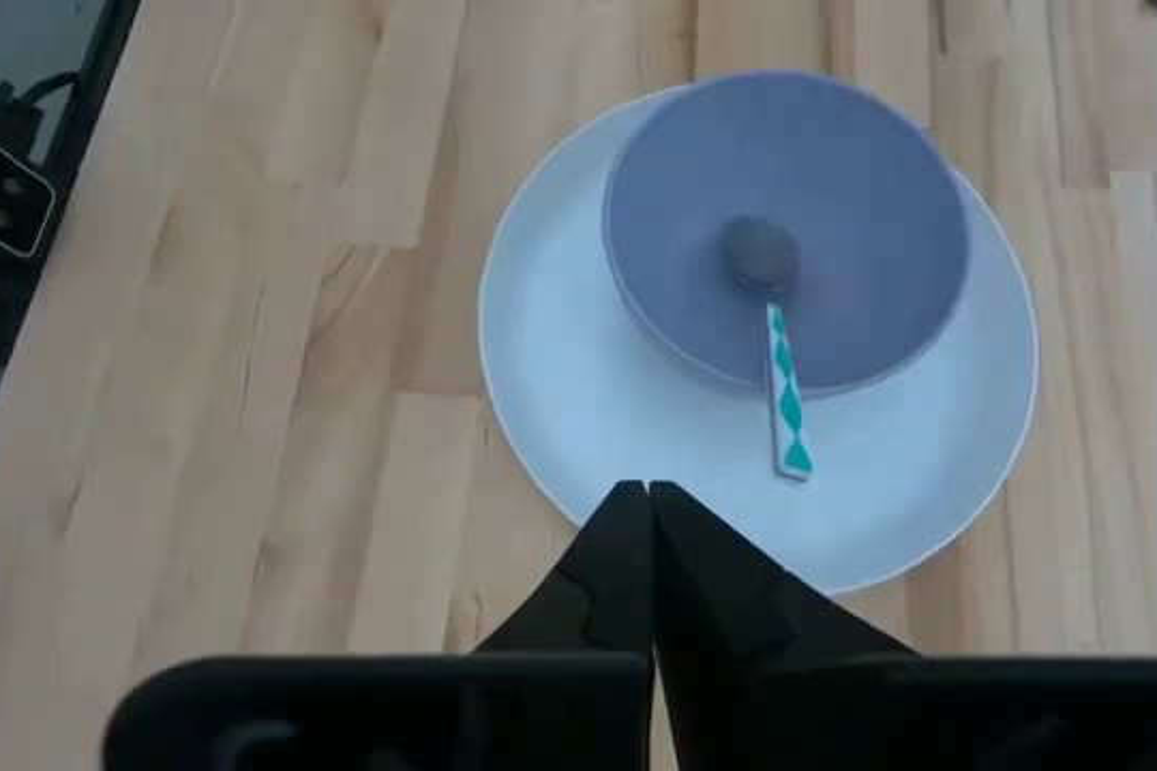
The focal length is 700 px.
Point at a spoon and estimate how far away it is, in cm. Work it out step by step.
Location: (755, 243)
Edge pixels: (751, 216), (813, 470)
Span in the image = √((813 - 751)² + (470 - 216)²) = 261 px
Actual span ≈ 12.8 cm
Depth = focal length × actual span / span in the image = 700 × 12.8 / 261 = 34.3 cm
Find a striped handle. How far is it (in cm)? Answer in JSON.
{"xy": [789, 416], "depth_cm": 23.0}
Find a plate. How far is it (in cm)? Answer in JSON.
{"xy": [607, 416], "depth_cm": 33.4}
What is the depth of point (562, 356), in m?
0.342
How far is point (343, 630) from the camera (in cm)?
31.0
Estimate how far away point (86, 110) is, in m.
0.391
